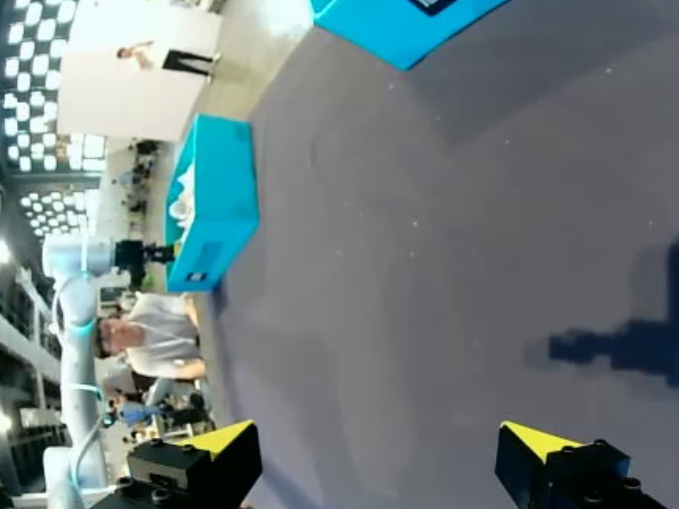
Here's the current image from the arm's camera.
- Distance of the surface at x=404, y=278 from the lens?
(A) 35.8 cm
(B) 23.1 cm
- (A) 35.8 cm
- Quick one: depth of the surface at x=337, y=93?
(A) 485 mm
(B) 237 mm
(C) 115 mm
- (A) 485 mm
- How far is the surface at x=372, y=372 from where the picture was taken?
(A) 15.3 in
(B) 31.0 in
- (A) 15.3 in
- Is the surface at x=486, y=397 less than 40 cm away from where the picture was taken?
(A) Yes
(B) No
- (A) Yes
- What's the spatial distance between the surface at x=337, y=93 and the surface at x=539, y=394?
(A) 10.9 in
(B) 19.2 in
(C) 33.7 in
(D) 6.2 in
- (B) 19.2 in
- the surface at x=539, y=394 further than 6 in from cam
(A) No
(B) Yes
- (B) Yes
